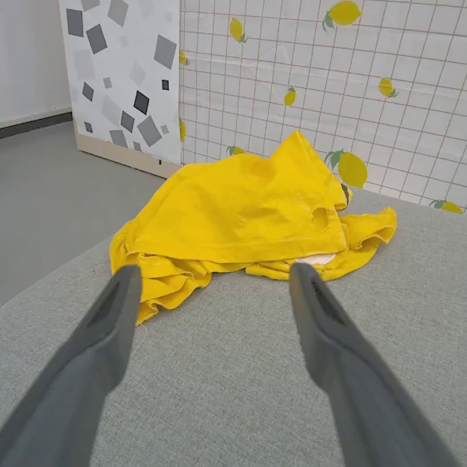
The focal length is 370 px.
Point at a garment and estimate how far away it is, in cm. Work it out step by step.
Position in the image: (241, 214)
Edges: (227, 158), (264, 275)
Size in pixels = sqrt((264 - 227)^2 + (275 - 158)^2) = 123 px
Real size: about 11.2 cm
Distance from the camera = focal length * real size / size in pixels = 370 * 11.2 / 123 = 33.7 cm
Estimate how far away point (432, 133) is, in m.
0.849
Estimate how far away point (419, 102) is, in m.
0.837
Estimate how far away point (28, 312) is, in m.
0.323
